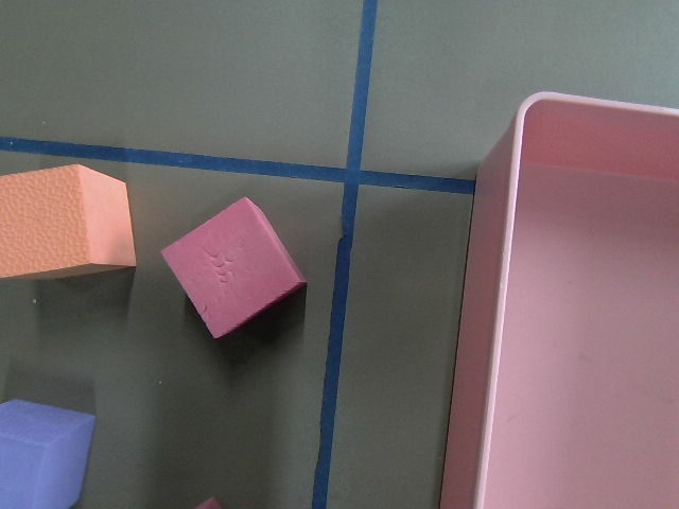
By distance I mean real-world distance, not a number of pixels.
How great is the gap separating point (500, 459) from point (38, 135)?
1.317ft

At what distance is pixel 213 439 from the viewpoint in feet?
1.135

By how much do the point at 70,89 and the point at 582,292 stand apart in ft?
1.294

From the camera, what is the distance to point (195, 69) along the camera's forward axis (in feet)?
1.161

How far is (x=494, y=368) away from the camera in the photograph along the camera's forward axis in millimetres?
243

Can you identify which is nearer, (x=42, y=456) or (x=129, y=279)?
(x=42, y=456)

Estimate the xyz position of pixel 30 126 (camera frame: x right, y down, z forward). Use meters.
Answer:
(-0.224, -0.091, 0.353)

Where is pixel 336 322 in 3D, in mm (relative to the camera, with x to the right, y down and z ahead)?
(-3, 50, 348)

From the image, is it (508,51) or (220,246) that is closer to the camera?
(220,246)

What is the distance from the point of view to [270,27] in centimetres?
35.5

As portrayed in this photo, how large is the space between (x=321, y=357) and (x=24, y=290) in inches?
8.57

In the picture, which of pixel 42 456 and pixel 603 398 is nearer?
pixel 42 456

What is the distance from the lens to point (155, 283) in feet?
1.146

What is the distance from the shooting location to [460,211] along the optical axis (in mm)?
350

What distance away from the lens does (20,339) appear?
348mm

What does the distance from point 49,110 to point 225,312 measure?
208 millimetres

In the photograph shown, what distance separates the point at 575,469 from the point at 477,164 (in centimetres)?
22.4

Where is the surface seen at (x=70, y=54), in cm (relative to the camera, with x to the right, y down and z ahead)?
(-19.6, -14.4, 35.5)

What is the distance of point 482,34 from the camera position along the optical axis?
35.4 cm

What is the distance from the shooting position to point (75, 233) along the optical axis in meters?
0.290

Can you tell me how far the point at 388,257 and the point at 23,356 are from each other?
0.269 meters
